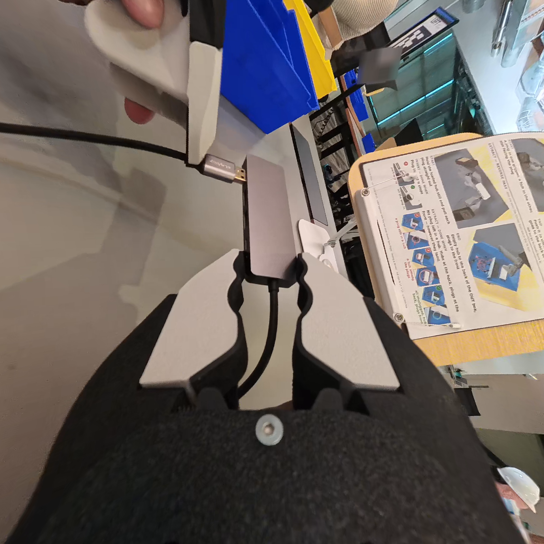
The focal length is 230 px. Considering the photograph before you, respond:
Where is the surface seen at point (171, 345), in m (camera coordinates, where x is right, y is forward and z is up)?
(-0.032, 0.072, -0.023)

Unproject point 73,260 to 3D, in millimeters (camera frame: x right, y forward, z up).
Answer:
(-128, 147, 7)

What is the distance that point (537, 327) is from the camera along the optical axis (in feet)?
1.034

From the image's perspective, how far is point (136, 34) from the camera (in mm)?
108

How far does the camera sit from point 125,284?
0.552 feet

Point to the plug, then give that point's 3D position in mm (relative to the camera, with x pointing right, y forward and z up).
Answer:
(220, 169), at (-34, 150, 67)

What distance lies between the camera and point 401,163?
1.208 feet

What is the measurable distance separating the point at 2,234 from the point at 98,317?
6.6cm

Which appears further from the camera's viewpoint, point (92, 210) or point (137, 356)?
point (92, 210)

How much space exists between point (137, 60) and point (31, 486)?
0.213 meters

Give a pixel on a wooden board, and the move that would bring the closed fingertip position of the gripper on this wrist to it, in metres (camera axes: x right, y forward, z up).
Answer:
(442, 352), offset (0.241, 0.178, -0.123)

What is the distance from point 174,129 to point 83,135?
0.444 feet

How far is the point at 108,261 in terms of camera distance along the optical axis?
163 millimetres

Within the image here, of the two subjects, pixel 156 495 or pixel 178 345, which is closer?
pixel 156 495

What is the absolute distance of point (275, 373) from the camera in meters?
0.280

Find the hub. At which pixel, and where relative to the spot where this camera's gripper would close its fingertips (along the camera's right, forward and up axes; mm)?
(266,218), offset (-3, 4, 25)

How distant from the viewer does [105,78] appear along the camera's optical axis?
7.73 inches

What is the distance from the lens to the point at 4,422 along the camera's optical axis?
0.109m

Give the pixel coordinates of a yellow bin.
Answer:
(312, 50)

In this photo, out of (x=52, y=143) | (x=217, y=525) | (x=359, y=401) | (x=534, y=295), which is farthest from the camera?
(x=534, y=295)

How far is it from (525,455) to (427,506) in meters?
7.502
